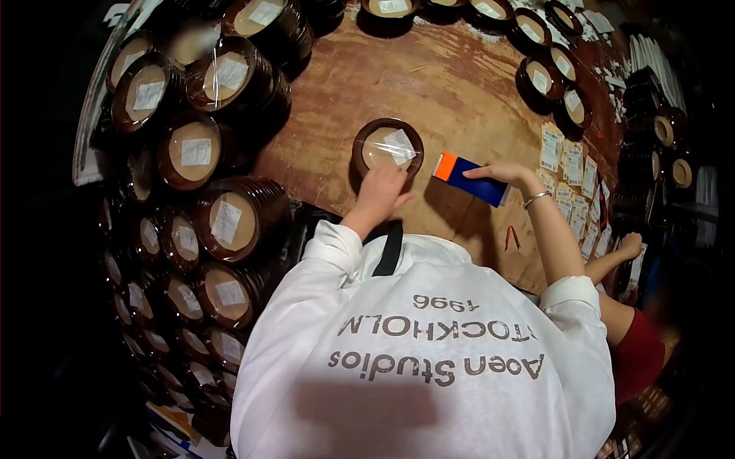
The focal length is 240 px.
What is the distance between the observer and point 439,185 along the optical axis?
0.559m

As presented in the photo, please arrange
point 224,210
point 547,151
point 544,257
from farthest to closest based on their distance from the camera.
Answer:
point 547,151
point 224,210
point 544,257

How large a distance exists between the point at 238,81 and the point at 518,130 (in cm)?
67.3

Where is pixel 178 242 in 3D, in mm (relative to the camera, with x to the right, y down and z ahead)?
(-443, 24, 377)

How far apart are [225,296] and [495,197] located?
579 mm

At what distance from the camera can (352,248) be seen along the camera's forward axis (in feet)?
1.218

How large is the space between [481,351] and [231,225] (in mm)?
428

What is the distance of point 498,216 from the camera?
0.574m

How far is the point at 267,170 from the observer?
1.732 feet

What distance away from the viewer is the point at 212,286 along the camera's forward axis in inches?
15.16

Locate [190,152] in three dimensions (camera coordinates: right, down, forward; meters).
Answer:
(-0.350, -0.147, 0.311)

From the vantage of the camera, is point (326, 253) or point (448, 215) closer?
point (326, 253)

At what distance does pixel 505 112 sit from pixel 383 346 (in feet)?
2.070

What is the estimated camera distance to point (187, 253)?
0.382 metres

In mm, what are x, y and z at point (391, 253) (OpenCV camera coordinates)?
(23, 41, 430)

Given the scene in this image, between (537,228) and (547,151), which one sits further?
(547,151)

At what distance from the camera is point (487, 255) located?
0.596 m

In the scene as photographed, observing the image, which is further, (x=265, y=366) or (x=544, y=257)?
(x=544, y=257)

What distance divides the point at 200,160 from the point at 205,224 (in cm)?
12.3

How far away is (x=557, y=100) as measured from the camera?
44.9cm

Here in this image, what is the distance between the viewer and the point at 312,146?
20.61 inches

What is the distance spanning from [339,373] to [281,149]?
51.6 centimetres

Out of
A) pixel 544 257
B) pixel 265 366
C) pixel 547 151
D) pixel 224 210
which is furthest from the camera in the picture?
pixel 547 151
